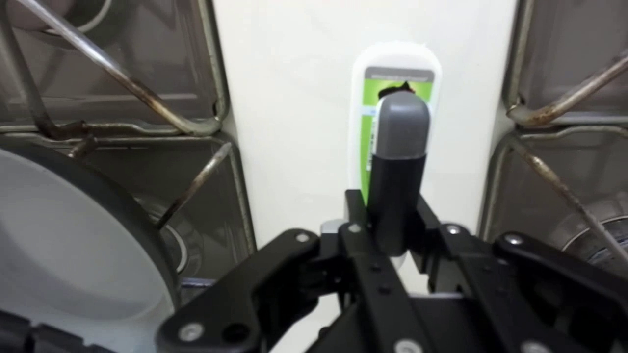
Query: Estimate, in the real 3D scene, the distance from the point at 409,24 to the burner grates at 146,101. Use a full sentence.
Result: As the crow flies, the point at 409,24 to the burner grates at 146,101 is 15.5 centimeters.
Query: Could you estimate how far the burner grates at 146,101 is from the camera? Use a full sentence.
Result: Relative to the camera, the burner grates at 146,101 sits at a depth of 20.6 centimeters.
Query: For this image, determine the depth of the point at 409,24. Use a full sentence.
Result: The distance from the camera to the point at 409,24 is 20.2 centimeters.
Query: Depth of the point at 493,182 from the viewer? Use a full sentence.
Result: Relative to the camera, the point at 493,182 sits at a depth of 24.0 centimeters.
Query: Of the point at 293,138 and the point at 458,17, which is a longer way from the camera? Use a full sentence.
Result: Measured from the camera, the farther of the point at 293,138 and the point at 458,17 is the point at 293,138.
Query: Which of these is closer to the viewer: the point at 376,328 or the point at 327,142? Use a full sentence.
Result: Looking at the point at 376,328 and the point at 327,142, the camera sits closer to the point at 376,328.
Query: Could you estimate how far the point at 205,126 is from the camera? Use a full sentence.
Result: The point at 205,126 has a depth from the camera of 22.4 centimeters.
